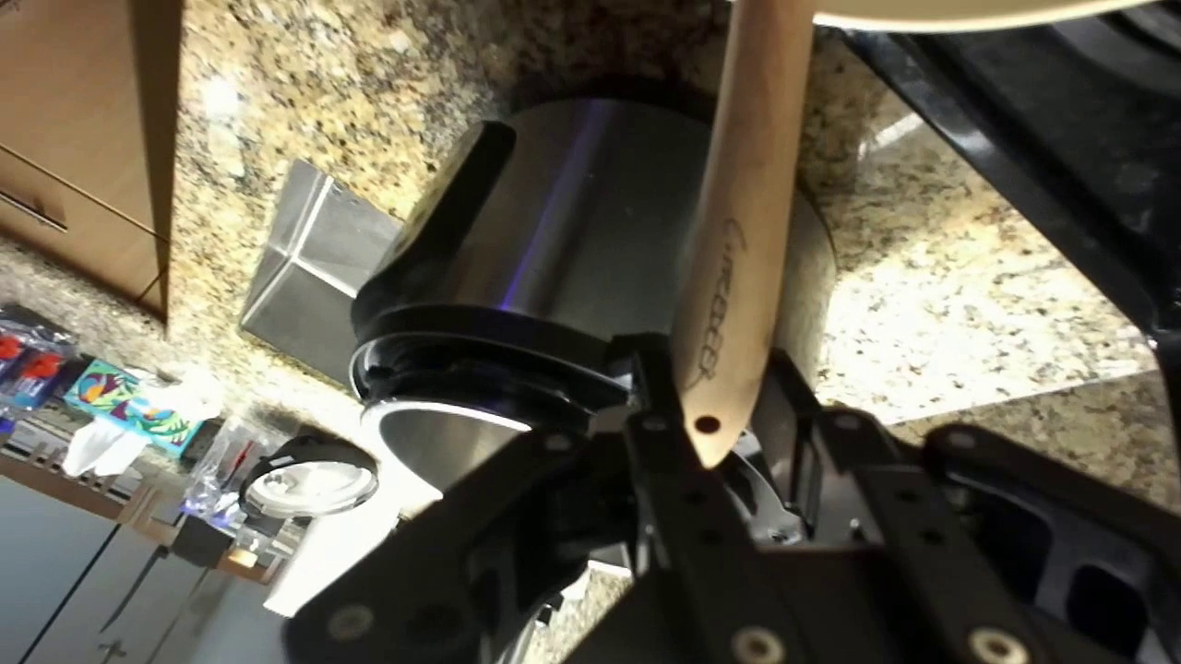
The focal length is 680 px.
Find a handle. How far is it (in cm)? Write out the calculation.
Pixel: (727, 305)
Opposite edges: (697, 221), (786, 238)
Span in the image = √((786 − 697)² + (238 − 221)²) = 91 px
True span ≈ 2.0 cm
Distance from the camera = focal length × true span / span in the image = 680 × 2.0 / 91 = 14.9 cm
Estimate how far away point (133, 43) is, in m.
1.235
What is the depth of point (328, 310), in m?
1.056
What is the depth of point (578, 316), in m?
0.271
